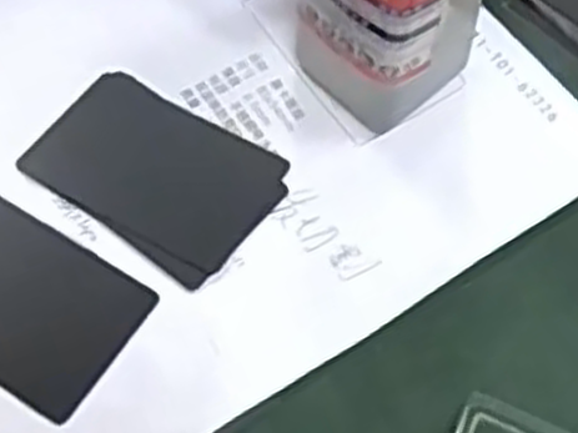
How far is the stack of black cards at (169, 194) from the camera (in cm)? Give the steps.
Endpoints: (68, 107), (250, 235)
Physical size ≈ 8.2 cm
Size in the image = √((250 − 68)² + (235 − 107)²) = 223 px
Focal length ≈ 1000 px
Depth = focal length × physical size / size in the image = 1000 × 8.2 / 223 = 36.8 cm
